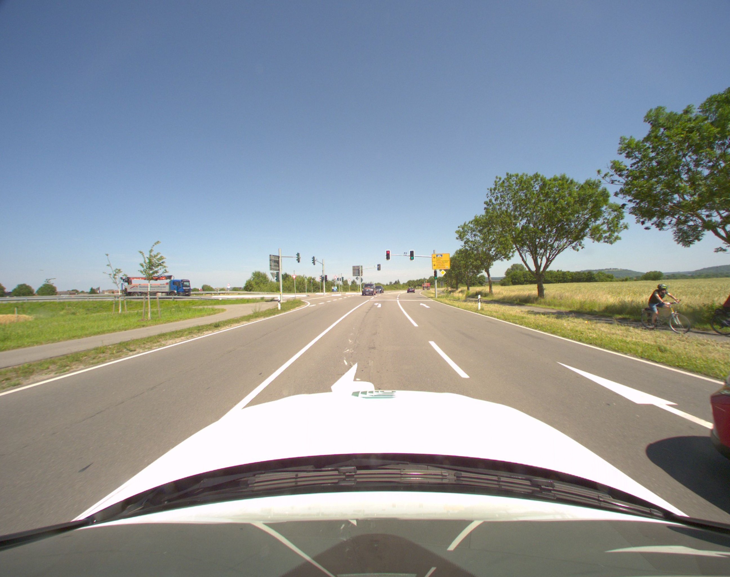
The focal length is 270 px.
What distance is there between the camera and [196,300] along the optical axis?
36951 millimetres

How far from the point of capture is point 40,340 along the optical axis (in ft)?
32.9

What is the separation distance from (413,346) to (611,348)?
4976mm

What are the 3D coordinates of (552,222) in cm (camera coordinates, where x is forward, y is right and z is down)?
(2145, 1432, -494)

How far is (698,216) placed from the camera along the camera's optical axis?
11.2 metres

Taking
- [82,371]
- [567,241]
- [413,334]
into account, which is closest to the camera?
[82,371]

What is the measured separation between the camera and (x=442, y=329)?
31.6 feet

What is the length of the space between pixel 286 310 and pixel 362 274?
42.0m

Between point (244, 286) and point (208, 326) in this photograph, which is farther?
point (244, 286)

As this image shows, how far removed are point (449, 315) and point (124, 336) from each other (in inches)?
552

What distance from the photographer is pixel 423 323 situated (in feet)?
37.3

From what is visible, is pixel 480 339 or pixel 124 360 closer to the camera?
pixel 124 360

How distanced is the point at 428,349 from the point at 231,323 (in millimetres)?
9652

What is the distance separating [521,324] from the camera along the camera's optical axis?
11.0 metres

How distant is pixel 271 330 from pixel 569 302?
22.0 meters

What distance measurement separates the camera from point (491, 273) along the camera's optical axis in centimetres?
3963

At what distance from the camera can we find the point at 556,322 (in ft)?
37.6

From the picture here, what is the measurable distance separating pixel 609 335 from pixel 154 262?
22.6 meters

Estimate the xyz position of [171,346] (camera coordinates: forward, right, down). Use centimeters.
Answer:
(739, -537, 160)

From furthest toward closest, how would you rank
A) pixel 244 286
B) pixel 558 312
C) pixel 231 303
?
pixel 244 286
pixel 231 303
pixel 558 312

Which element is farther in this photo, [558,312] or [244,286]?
[244,286]

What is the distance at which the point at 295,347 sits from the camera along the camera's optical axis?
7.00 m

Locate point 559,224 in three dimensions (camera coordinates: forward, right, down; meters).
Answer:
(21.81, 15.12, -4.92)
